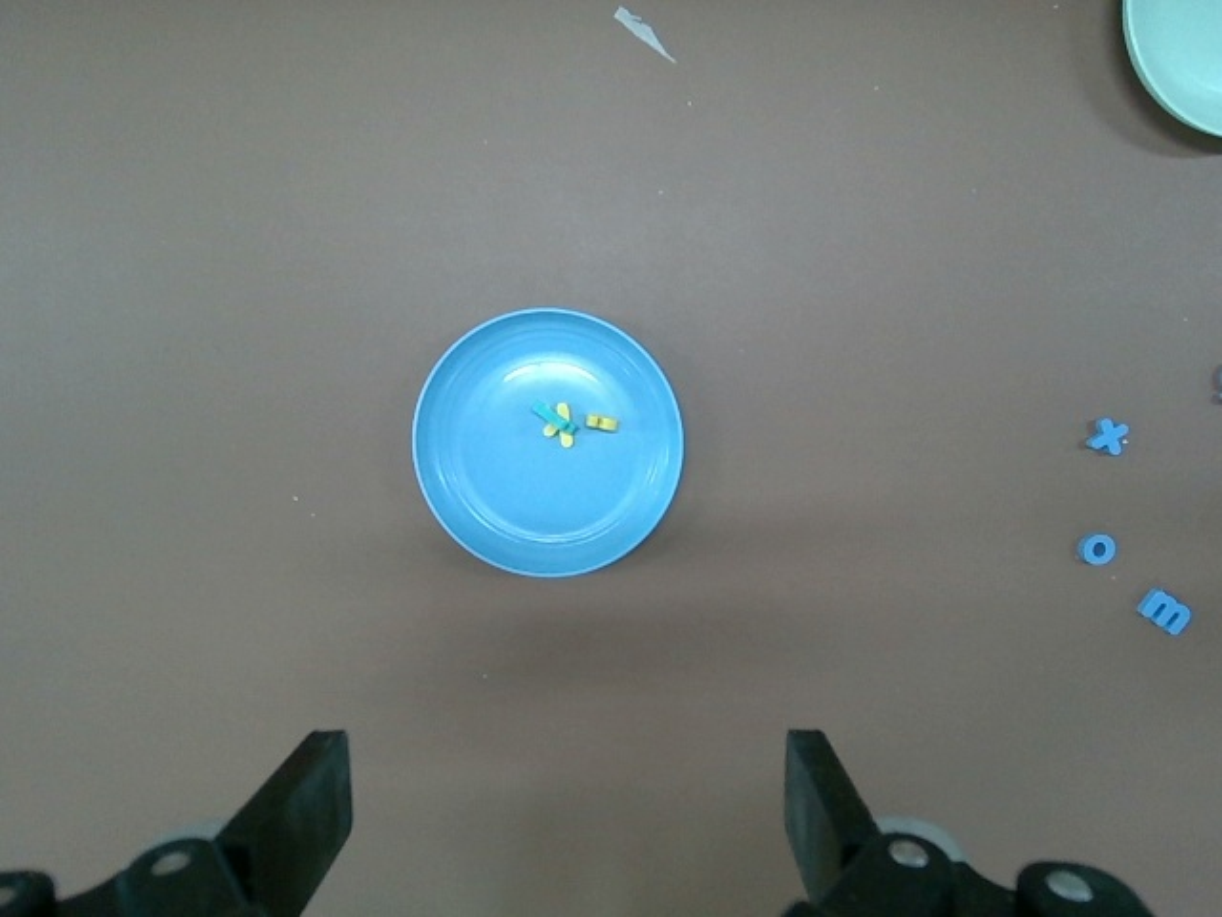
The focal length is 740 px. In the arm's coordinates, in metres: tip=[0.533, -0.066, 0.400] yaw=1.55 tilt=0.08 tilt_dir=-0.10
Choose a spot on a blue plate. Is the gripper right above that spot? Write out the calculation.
Blue plate: at (537, 507)
Where the gripper would land: (606, 461)
Offset right in the image ≈ -0.053 m
Offset up in the image ≈ -0.033 m
Image right, in the arm's axes = (cos(yaw), sin(yaw)) = (cos(1.55), sin(1.55)) = (0.021, 1.000)
Image up, in the arm's axes = (-sin(yaw), cos(yaw)) = (-1.000, 0.021)
Move = offset right × image right + offset up × image up = -0.053 × (0.021, 1.000) + (-0.033) × (-1.000, 0.021) = (0.032, -0.054) m
Goal = tip + move = (0.533, -0.066) + (0.032, -0.054) = (0.565, -0.120) m
Distance to move = √(0.032² + (-0.054)²) = 0.063 m
Lined up (within 0.02 m)? 0.063 ≥ 0.02, so no
